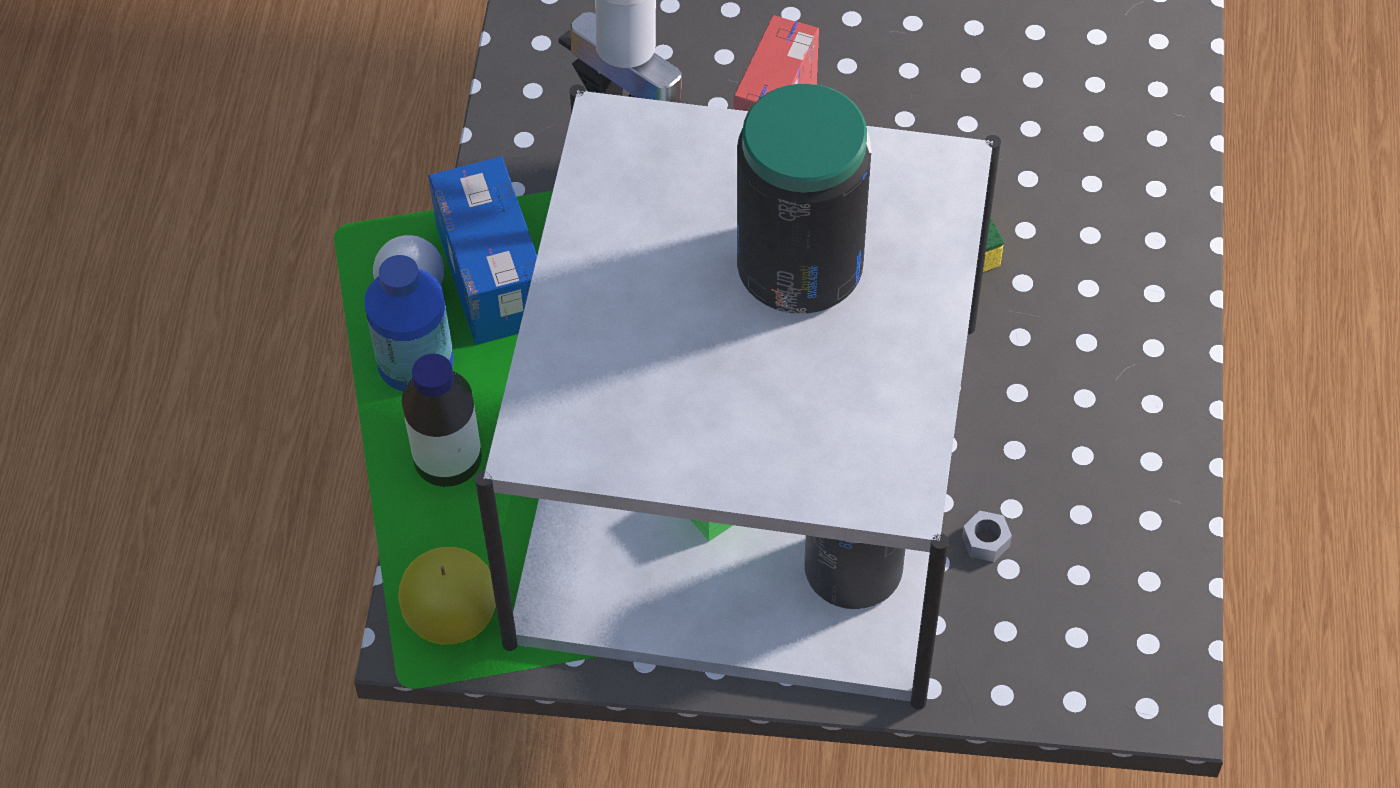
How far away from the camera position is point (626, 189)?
1.884m

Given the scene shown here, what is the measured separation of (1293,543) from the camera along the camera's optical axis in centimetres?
285.6

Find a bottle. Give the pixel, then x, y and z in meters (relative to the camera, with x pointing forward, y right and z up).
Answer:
[441, 422], at (1.961, -0.193, -0.021)

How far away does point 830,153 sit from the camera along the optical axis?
1.706 meters

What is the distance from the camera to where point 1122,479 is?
6.670ft

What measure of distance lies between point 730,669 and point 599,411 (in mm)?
261

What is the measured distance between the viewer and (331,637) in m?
2.809

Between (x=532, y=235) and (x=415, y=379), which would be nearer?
(x=415, y=379)

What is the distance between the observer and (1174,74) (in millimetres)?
2247

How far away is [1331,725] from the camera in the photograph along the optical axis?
2740mm

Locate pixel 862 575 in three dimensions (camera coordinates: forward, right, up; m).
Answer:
(1.906, 0.118, -0.132)

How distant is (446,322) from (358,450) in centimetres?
91.2

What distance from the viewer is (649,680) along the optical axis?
76.60 inches

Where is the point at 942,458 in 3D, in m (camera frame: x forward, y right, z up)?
(1.761, 0.162, -0.043)

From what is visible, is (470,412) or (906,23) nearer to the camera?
(470,412)

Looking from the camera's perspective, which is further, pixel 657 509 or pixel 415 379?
pixel 415 379

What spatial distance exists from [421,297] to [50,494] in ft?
3.445

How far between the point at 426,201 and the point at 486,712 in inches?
26.55

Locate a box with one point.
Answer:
(485, 245)
